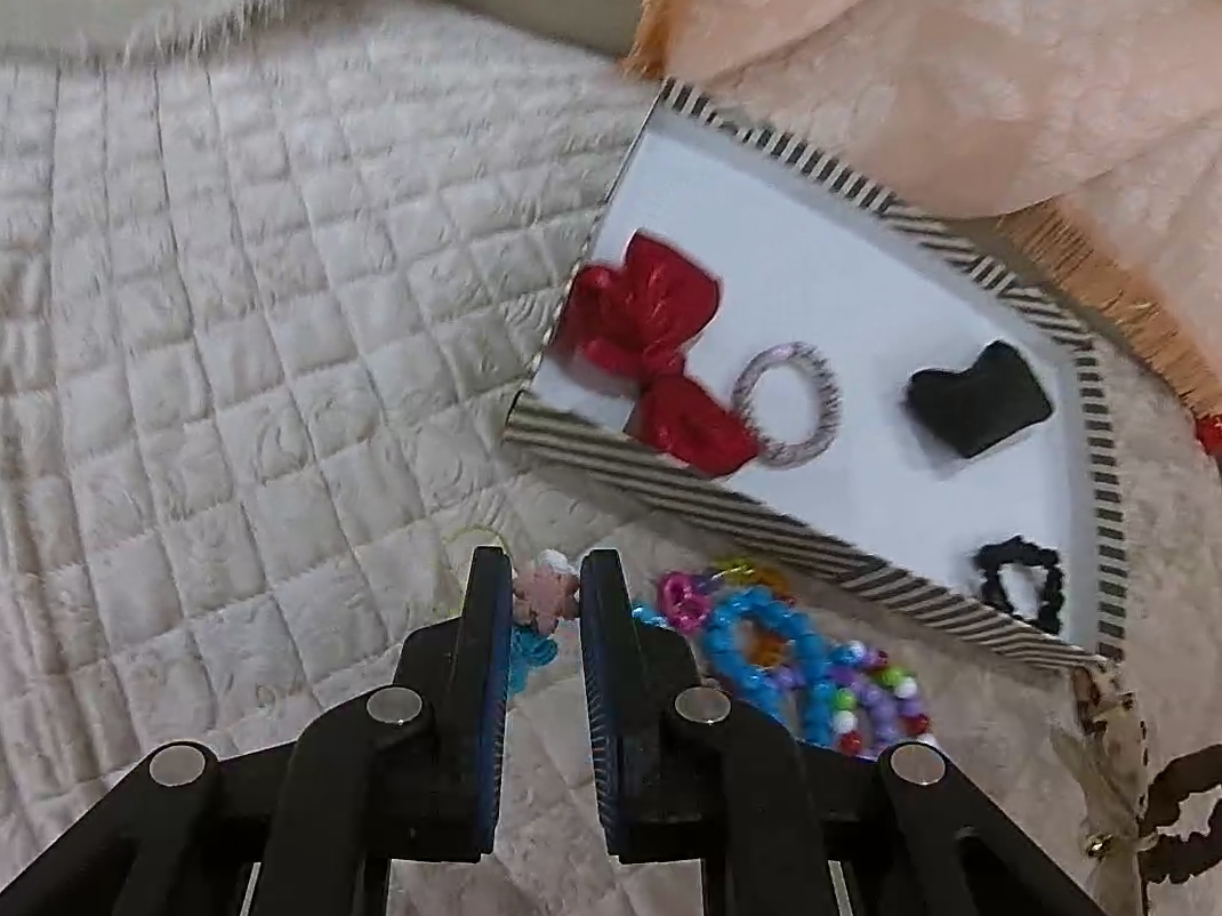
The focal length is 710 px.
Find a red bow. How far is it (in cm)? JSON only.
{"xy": [628, 321], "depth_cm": 26.8}
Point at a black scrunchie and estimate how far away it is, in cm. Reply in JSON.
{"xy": [1015, 553], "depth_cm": 29.2}
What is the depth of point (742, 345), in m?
0.314
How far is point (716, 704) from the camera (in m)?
0.077
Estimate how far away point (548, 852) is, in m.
0.193
